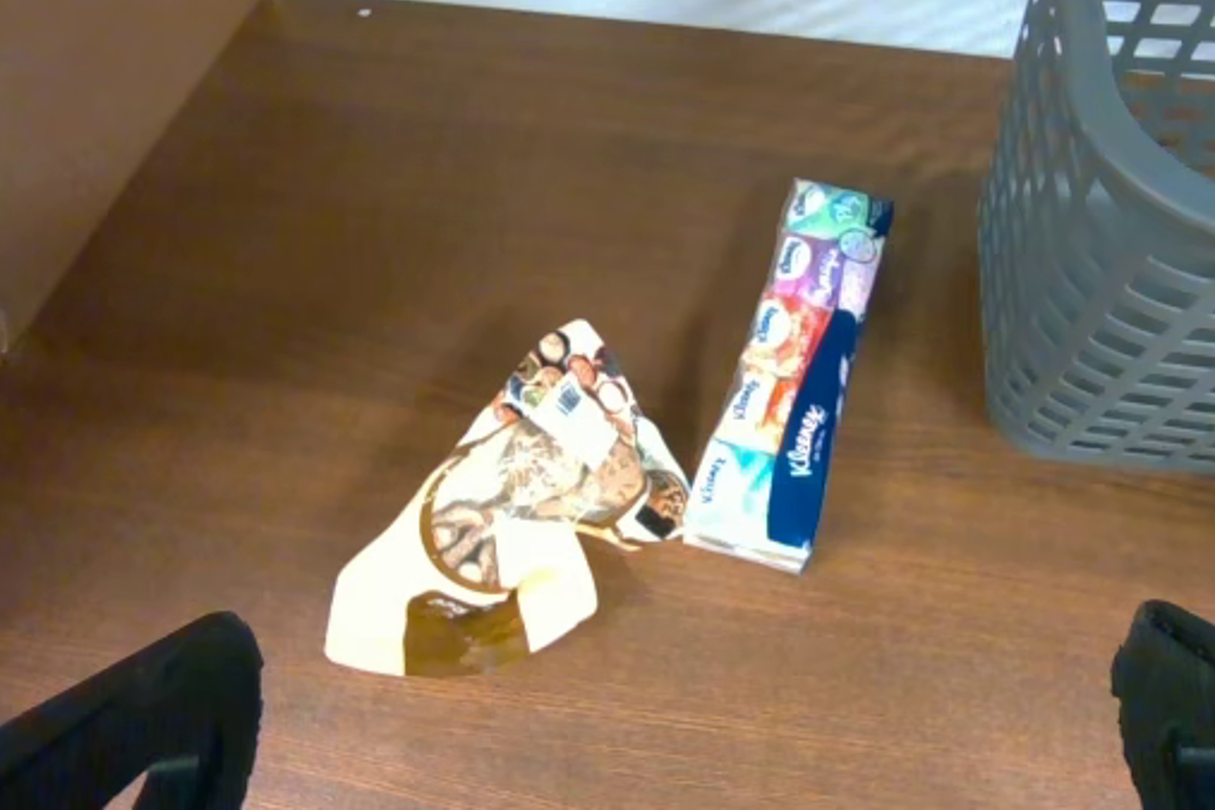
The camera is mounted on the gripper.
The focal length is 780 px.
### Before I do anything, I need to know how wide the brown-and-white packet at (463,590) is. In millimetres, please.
My estimate is 119 mm.

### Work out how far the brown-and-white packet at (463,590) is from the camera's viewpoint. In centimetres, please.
Close to 42.3 cm.

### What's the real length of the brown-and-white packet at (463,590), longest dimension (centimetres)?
Around 19.1 cm long.

